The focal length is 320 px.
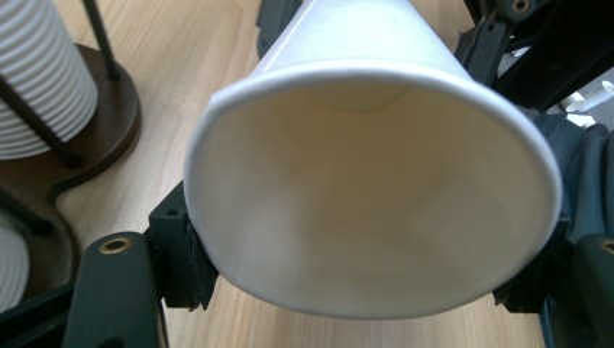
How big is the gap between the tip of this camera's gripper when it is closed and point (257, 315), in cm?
9.2

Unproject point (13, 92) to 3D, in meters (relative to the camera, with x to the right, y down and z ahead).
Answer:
(-0.114, -0.032, 0.122)

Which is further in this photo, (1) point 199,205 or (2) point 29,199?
(2) point 29,199

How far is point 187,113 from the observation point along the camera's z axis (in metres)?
0.213

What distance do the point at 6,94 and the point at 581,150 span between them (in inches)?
14.84

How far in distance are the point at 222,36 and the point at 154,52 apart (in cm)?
5.4

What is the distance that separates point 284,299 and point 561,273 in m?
0.062

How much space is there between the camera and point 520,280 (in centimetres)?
7.0

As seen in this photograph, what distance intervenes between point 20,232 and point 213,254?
13.7 cm

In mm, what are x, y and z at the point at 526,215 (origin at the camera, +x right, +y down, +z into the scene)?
(45, 8, 64)

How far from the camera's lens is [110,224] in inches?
6.70

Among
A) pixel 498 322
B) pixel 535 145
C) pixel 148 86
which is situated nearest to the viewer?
pixel 535 145

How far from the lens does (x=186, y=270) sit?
0.228 ft

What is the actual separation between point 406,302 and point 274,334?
0.105 metres

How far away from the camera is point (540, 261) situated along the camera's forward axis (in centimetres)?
6.8

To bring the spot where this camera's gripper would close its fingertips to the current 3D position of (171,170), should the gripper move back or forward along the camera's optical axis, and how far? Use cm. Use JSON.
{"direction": "forward", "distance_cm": 7.9}

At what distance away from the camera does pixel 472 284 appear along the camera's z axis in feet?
0.237

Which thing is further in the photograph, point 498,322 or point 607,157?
point 607,157

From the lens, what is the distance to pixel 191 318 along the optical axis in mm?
158

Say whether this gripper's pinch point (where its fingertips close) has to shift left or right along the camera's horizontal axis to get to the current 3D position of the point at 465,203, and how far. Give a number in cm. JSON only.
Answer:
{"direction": "right", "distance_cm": 2.9}

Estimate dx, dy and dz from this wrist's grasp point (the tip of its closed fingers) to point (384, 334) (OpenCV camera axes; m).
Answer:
(0.034, 0.082, 0.061)

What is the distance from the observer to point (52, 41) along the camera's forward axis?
0.472 feet

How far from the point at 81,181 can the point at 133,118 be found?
0.154 feet

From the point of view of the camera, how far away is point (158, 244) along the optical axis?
0.067 metres

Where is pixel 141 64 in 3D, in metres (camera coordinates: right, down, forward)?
(-0.119, -0.079, 0.225)

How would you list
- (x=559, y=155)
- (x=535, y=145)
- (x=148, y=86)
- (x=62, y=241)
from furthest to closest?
(x=559, y=155)
(x=148, y=86)
(x=62, y=241)
(x=535, y=145)

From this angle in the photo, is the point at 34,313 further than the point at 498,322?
No
